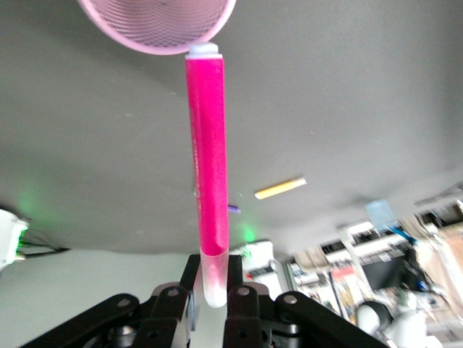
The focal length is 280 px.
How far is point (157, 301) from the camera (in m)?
0.113
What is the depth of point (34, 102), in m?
0.318
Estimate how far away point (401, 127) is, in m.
0.554
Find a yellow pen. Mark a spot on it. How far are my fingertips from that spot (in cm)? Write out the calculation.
Where the fingertips would meet: pixel (216, 283), depth ≈ 16.4 cm
Yellow pen: pixel (280, 188), depth ≈ 70.9 cm
Forward = object depth - fingertip depth = 70.9 - 16.4 = 54.5 cm
Right of the fingertips ≈ 12.8 cm
Down from the fingertips ≈ -3.3 cm
Straight-line distance = sqrt(forward^2 + right^2 + down^2) = sqrt(54.5^2 + 12.8^2 + (-3.3)^2) = 56.1 cm
